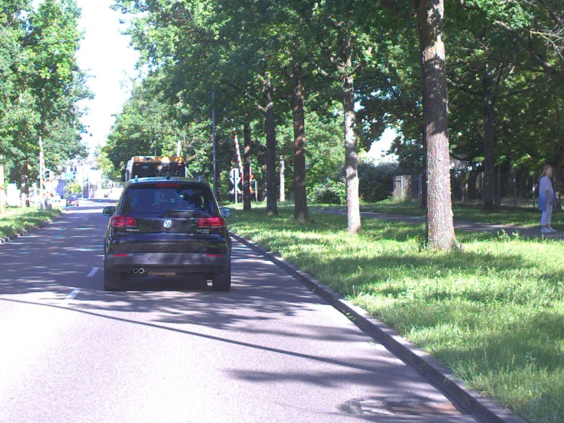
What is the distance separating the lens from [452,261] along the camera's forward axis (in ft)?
80.1

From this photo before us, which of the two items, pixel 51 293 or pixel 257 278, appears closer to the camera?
pixel 51 293

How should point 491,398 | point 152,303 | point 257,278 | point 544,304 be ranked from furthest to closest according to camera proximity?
point 257,278
point 152,303
point 544,304
point 491,398

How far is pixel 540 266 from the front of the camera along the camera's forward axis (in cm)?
2327

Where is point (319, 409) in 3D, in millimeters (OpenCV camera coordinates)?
(260, 1375, 10351)

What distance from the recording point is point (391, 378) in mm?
12001

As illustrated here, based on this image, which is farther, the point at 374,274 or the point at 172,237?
the point at 374,274

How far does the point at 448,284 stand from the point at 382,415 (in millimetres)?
8899

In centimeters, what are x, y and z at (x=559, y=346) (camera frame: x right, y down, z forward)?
(224, 108, 1207)

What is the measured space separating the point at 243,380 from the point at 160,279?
9.10 m

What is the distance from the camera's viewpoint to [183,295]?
815 inches

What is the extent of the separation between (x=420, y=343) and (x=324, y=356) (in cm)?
91

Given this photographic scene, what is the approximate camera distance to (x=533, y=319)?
14.5 m

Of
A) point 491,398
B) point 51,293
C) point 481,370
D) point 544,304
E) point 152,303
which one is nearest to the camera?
point 491,398

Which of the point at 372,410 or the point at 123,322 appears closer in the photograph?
the point at 372,410

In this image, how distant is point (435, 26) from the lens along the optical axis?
84.7ft

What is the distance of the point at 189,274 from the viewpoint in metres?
20.4

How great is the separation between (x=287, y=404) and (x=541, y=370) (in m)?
1.79

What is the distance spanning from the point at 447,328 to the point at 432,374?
6.73 ft

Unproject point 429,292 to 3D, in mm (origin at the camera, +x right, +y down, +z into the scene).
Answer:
(1793, 981, 18116)

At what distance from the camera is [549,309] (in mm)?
15347

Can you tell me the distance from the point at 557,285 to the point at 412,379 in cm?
712

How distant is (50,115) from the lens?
65.4m
